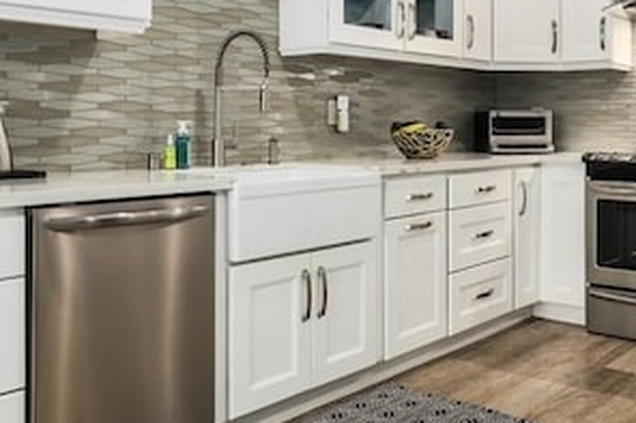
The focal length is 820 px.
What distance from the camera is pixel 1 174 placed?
252cm

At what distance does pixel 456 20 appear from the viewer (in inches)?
162

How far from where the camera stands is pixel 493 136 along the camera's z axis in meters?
4.56

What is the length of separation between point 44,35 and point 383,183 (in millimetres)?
1349

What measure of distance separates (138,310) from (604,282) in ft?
8.20

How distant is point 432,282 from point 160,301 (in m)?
1.46

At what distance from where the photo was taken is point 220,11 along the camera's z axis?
130 inches

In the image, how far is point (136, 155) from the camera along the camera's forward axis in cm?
305

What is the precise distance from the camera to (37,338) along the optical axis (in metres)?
2.17

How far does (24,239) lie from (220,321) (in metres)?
0.71

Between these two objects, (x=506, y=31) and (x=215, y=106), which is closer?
(x=215, y=106)

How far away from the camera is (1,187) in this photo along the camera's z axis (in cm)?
223

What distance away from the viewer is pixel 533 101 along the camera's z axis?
16.0 ft

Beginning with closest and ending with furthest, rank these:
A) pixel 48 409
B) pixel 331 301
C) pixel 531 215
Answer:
pixel 48 409 → pixel 331 301 → pixel 531 215

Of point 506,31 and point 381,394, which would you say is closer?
point 381,394

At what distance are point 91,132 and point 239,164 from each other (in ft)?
2.28

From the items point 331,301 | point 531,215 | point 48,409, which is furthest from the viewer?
point 531,215

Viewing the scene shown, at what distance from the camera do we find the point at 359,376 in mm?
3280

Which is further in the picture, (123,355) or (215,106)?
(215,106)

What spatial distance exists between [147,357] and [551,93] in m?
3.23

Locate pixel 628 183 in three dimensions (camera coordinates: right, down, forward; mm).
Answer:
(1495, -134, 3840)

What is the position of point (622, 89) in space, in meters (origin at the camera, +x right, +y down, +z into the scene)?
(1.73, -0.70, 4.50)

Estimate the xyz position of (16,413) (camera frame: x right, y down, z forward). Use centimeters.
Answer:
(-75, 49, 216)
